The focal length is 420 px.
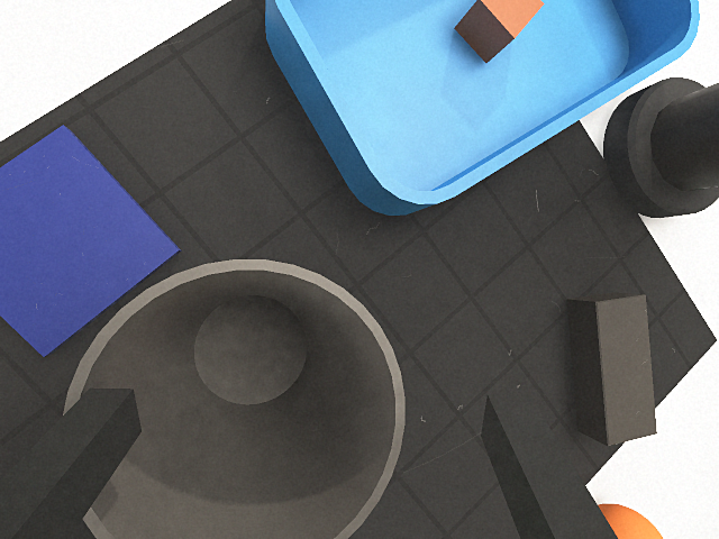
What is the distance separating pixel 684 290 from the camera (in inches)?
11.59

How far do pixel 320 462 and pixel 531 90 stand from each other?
0.805ft

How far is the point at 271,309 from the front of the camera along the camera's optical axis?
221 mm

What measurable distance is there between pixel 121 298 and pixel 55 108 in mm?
96

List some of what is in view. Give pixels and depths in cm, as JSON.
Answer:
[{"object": "cup", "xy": [246, 407], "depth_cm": 21.5}, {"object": "tray", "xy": [452, 90], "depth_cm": 24.7}, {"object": "block", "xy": [611, 366], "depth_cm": 24.9}, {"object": "cube", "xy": [495, 24], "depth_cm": 22.6}, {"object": "tile", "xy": [69, 241], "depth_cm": 19.4}]

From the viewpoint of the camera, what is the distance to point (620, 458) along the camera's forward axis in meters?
0.283

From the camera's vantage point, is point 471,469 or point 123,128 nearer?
point 123,128

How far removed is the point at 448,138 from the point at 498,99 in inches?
1.67

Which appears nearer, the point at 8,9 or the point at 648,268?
the point at 8,9

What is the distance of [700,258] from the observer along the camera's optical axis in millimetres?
300

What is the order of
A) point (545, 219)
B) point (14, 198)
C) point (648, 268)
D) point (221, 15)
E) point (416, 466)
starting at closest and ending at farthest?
point (14, 198) → point (221, 15) → point (416, 466) → point (545, 219) → point (648, 268)

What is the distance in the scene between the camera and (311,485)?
14.5 cm

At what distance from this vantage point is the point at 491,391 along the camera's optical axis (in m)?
0.257

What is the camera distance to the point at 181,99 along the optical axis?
21.4 centimetres

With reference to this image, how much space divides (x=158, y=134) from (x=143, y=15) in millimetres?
61

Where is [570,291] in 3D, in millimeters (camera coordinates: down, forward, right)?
(14, 271, 137)

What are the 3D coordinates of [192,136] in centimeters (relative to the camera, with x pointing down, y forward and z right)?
(-6.9, 21.5, -8.6)

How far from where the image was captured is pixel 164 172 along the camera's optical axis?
0.212 metres
